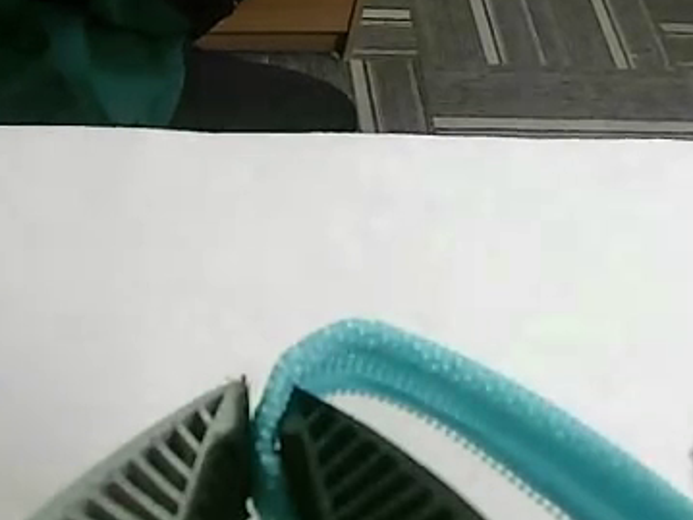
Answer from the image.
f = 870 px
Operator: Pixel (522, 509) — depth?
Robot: I'd say 0.310 metres.
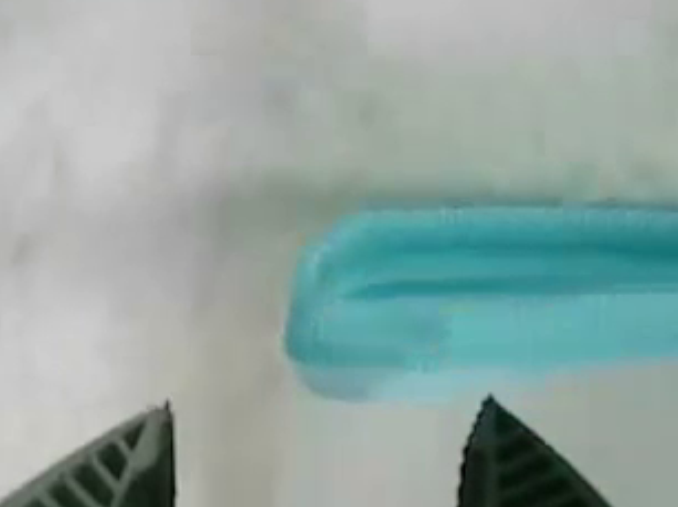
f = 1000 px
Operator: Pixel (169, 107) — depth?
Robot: I'd say 0.152 metres.
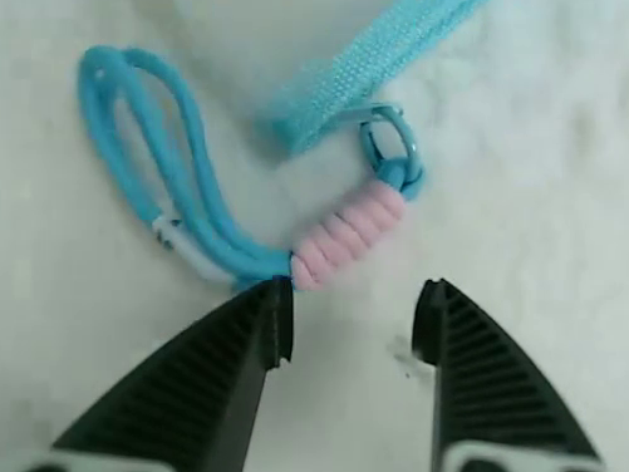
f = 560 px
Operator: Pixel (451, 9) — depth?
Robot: I'd say 0.141 metres.
